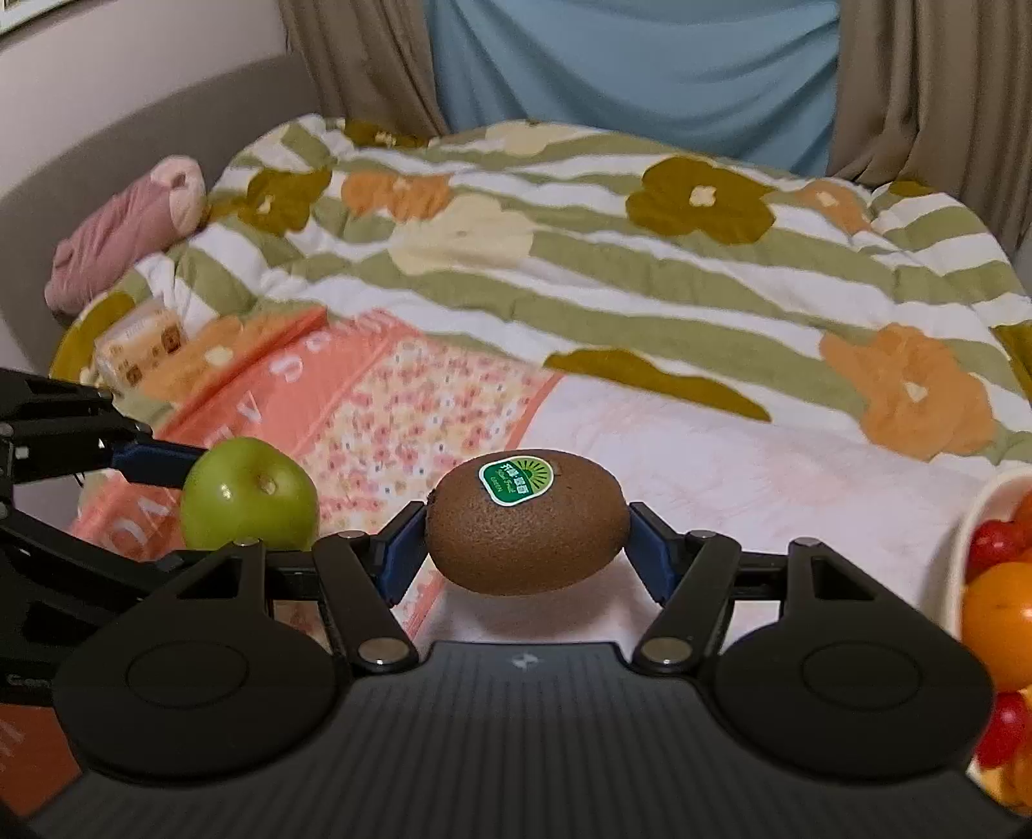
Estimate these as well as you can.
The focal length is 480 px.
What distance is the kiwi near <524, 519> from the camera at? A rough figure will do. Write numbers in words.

twelve centimetres

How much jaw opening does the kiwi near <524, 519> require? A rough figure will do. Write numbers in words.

six centimetres

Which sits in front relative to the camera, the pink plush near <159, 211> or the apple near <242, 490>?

the apple

